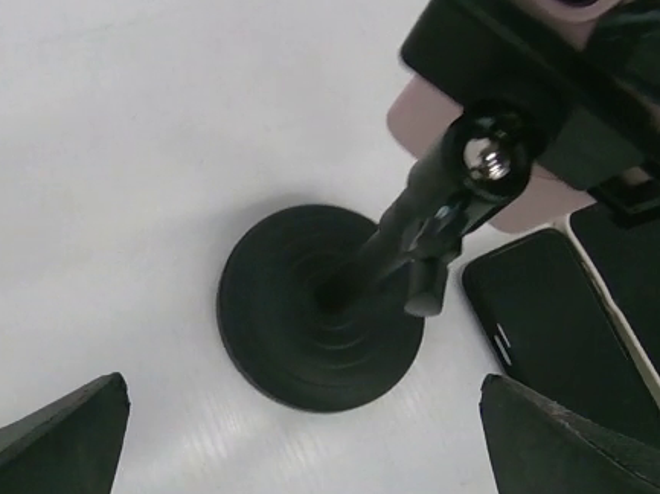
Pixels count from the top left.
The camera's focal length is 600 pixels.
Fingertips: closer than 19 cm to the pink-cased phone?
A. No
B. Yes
B. Yes
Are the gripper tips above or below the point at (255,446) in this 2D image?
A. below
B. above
B. above
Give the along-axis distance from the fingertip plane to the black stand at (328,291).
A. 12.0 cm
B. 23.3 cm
A. 12.0 cm
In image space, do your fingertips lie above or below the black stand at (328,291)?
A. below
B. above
A. below
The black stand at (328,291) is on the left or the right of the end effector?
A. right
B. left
A. right
